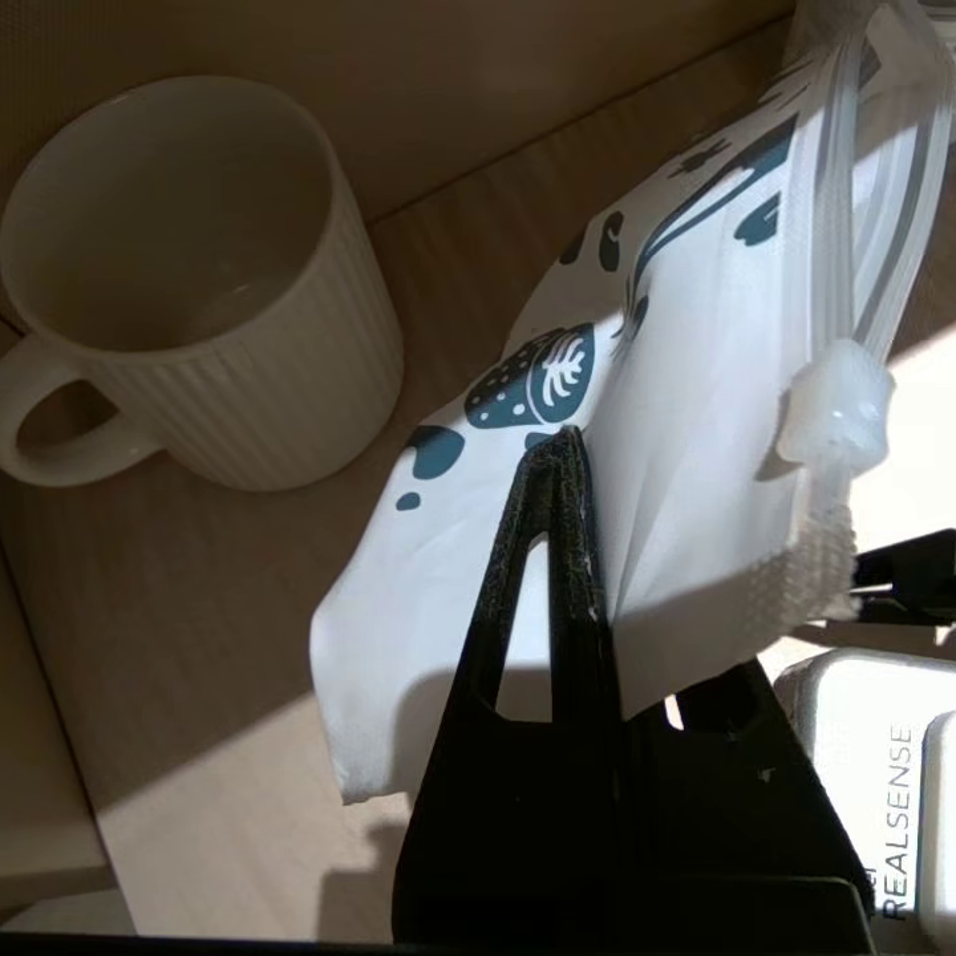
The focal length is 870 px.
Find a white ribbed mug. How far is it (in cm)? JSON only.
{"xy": [194, 283], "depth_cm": 28.9}
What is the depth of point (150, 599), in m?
0.289
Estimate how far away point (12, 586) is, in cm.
29.3
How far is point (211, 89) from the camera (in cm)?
24.1
